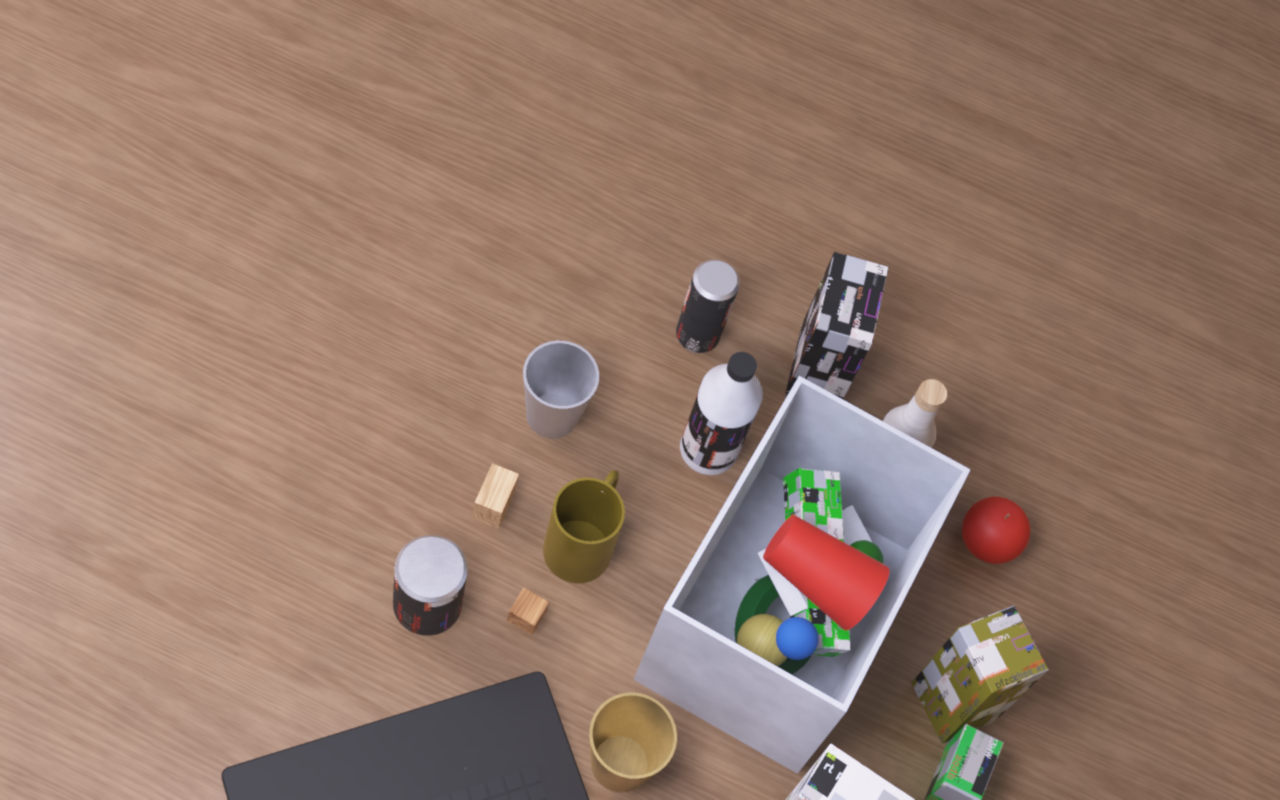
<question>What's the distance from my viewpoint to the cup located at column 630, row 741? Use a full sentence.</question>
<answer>The scene depth at the cup located at column 630, row 741 is 1.98 metres.</answer>
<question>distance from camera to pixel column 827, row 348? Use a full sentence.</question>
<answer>From where the picture was taken, pixel column 827, row 348 is about 2.07 metres away.</answer>
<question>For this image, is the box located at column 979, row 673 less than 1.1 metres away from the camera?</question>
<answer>No.</answer>
